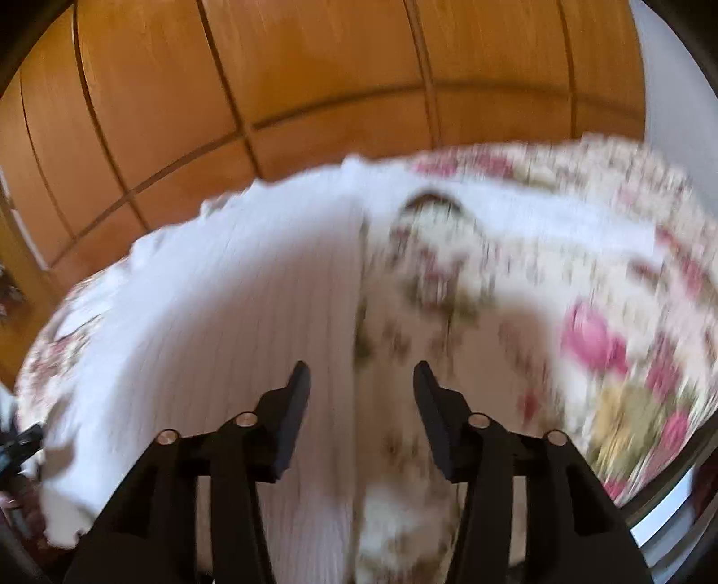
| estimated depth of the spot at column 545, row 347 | 15.3 cm |
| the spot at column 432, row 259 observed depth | 24.5 cm |
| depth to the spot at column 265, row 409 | 8.5 cm |
